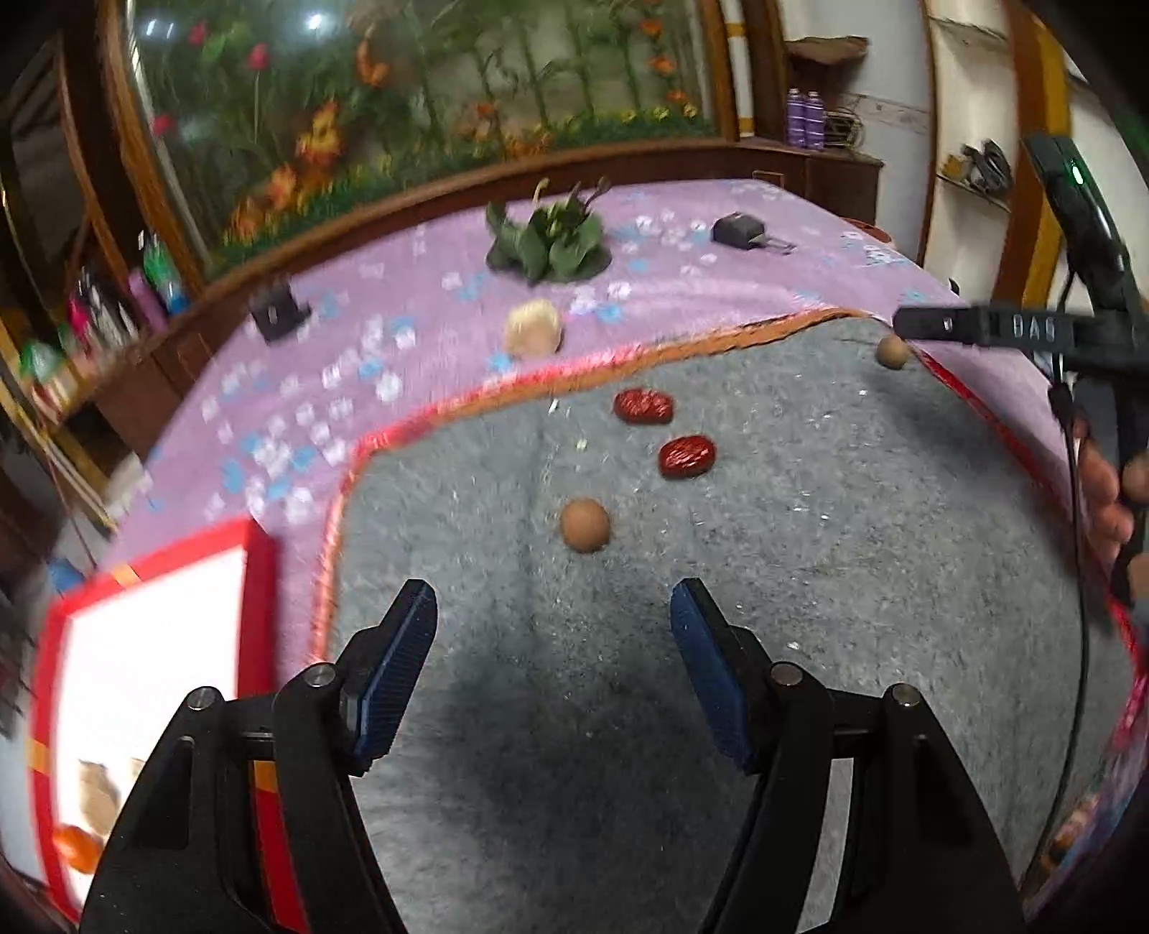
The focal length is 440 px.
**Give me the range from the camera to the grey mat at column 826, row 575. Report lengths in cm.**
about 15.4 cm

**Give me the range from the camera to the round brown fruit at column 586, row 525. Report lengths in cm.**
about 17.3 cm

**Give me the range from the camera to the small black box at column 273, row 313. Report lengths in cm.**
about 41.7 cm

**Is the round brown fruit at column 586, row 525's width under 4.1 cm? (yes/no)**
yes

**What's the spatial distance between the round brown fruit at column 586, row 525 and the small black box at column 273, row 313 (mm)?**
about 462 mm

